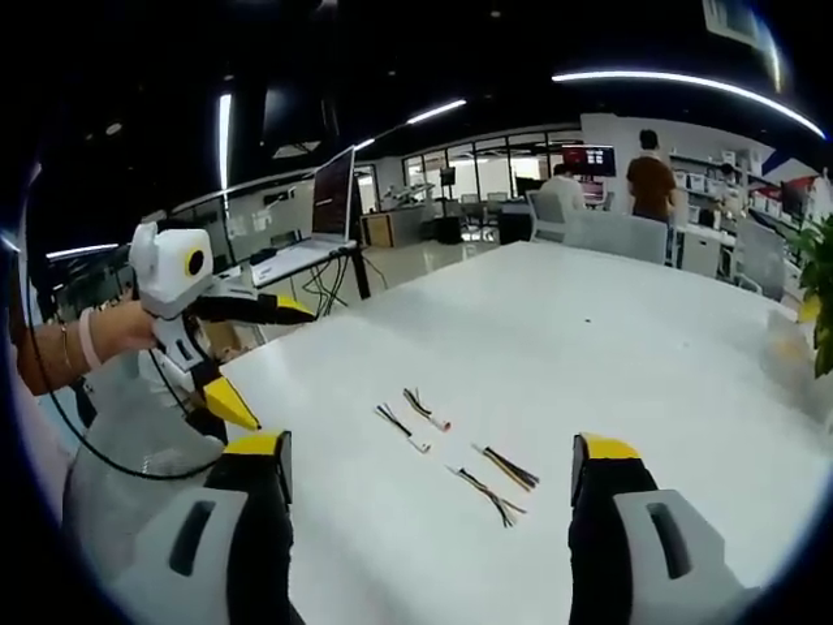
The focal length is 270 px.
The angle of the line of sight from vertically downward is 66°.
